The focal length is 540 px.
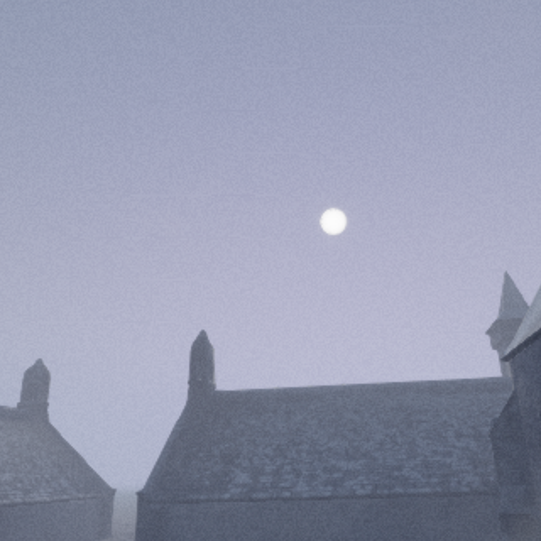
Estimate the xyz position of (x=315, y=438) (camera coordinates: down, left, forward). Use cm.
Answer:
(942, -257, 3000)

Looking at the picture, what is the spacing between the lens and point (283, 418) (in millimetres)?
32012

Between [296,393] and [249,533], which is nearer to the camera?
[249,533]

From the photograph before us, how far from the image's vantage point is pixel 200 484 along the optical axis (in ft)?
92.3

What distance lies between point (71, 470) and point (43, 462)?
289cm

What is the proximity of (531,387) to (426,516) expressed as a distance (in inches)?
450

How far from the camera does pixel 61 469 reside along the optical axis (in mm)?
38307

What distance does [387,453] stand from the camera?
92.0ft

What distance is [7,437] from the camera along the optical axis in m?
36.3

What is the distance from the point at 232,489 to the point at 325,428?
20.8 feet

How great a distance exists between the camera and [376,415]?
31203 mm

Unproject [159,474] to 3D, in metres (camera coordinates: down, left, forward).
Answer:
(10.95, 5.84, 29.15)

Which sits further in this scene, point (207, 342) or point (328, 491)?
point (207, 342)

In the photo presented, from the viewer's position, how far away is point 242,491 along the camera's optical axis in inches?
1073

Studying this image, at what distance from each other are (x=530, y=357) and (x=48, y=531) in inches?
1186

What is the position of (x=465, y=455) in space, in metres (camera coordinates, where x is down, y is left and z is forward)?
(9.48, -10.01, 27.11)

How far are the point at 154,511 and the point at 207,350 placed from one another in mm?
11138

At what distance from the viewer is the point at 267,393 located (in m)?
34.7

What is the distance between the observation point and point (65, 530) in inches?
1377

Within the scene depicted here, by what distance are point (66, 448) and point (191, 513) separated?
1886cm
